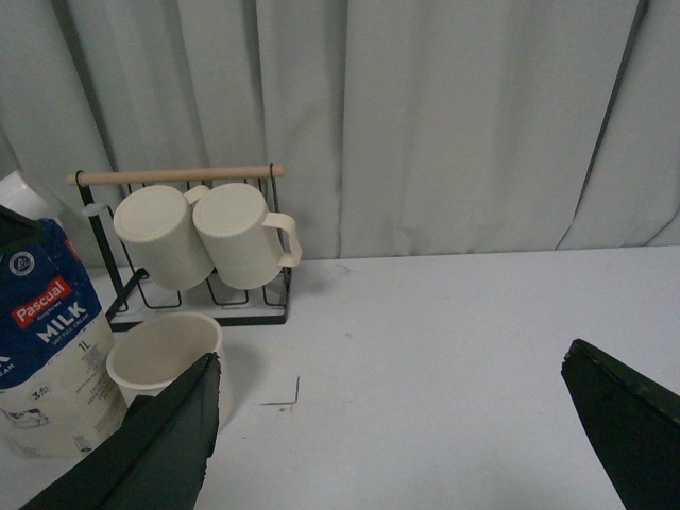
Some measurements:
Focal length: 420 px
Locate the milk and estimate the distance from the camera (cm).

x=48, y=352, 30.0 centimeters

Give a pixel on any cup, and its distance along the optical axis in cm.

x=160, y=356, 40.2 centimeters

